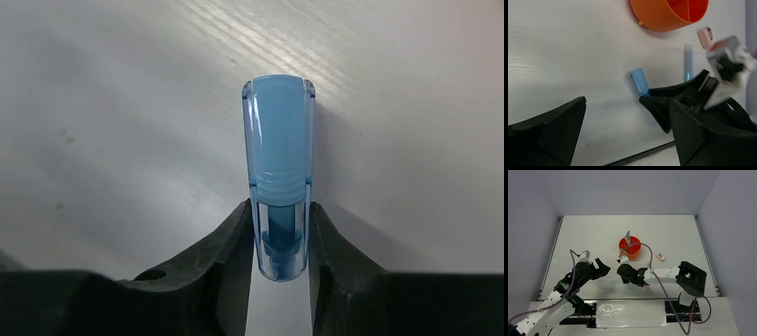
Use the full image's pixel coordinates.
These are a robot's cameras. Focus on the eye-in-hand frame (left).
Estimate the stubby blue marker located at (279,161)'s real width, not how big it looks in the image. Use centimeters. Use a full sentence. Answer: For the stubby blue marker located at (279,161), the width is 2.5 cm.
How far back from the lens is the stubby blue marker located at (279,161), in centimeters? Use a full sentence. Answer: The stubby blue marker located at (279,161) is at a depth of 13.4 cm.
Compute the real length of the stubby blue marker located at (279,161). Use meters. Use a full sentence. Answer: Tip to tip, the stubby blue marker located at (279,161) measures about 0.084 m.
